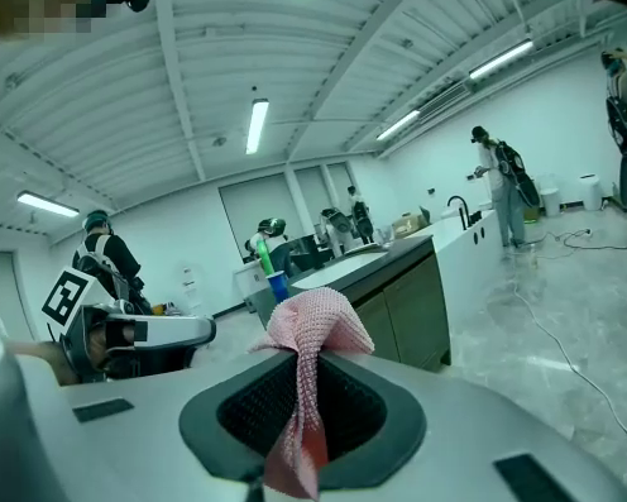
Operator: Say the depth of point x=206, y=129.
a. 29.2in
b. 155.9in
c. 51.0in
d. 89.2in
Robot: d
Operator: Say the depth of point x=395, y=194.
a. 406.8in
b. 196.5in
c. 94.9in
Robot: b
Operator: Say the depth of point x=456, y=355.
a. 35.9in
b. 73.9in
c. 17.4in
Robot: a
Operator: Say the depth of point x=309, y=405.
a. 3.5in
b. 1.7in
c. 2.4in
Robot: a
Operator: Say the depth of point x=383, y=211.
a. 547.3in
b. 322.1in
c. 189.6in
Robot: c
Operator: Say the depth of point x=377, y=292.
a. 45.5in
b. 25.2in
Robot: b
